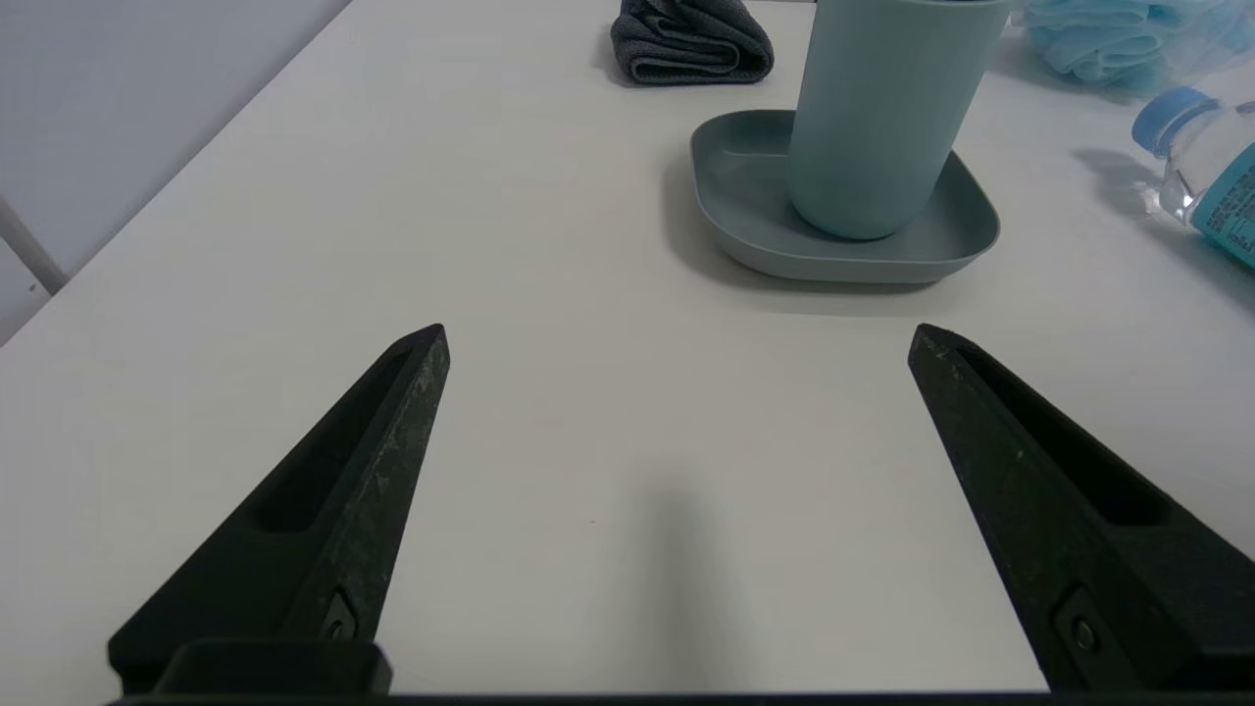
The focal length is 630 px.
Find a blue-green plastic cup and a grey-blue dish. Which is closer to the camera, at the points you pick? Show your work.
Blue-green plastic cup: pixel (899, 52), depth ≈ 22.5 cm
Grey-blue dish: pixel (738, 145), depth ≈ 33.8 cm
Compare the depths: 22.5 < 33.8
Answer: blue-green plastic cup
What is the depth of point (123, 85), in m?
0.295
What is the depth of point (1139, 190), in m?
0.336
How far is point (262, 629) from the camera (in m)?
0.062
